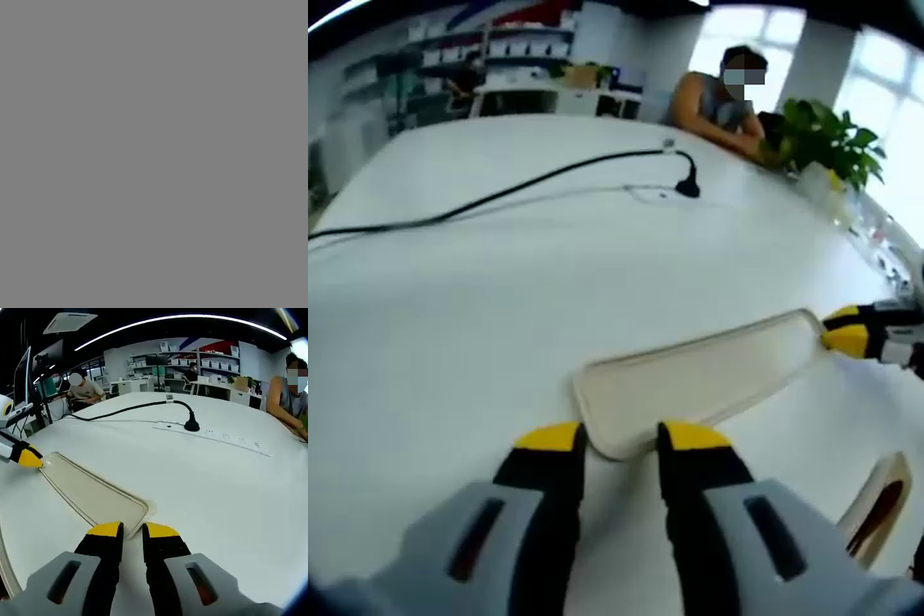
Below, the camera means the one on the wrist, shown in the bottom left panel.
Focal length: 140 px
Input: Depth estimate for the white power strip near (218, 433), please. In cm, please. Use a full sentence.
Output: In camera coordinates, the white power strip near (218, 433) has a depth of 29.2 cm.
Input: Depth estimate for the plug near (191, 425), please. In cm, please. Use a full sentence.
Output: In camera coordinates, the plug near (191, 425) has a depth of 28.9 cm.
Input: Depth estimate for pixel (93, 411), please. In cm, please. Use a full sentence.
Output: In camera coordinates, pixel (93, 411) has a depth of 51.5 cm.
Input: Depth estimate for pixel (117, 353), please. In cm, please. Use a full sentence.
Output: In camera coordinates, pixel (117, 353) has a depth of 396.6 cm.
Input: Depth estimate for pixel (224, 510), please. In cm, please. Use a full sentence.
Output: In camera coordinates, pixel (224, 510) has a depth of 13.4 cm.
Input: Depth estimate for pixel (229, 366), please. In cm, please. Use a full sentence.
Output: In camera coordinates, pixel (229, 366) has a depth of 293.3 cm.
